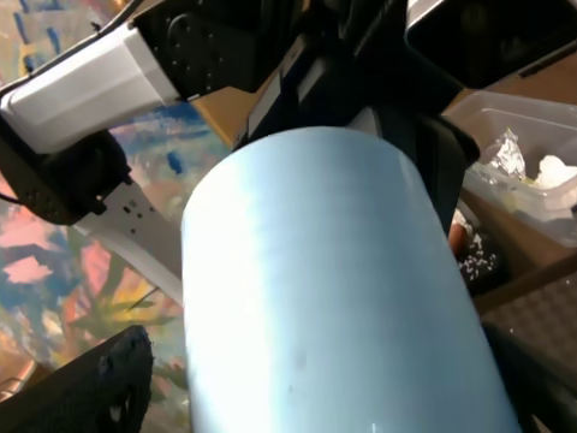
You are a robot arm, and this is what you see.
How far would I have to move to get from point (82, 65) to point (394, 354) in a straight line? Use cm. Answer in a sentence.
The distance is about 29.3cm.
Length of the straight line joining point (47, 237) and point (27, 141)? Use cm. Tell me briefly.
Around 94.6cm.
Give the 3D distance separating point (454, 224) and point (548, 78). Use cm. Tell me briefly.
41.1cm or so.
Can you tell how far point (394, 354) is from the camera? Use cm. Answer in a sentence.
I'd estimate 6.4cm.
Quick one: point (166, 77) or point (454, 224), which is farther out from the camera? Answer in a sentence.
I think point (454, 224).
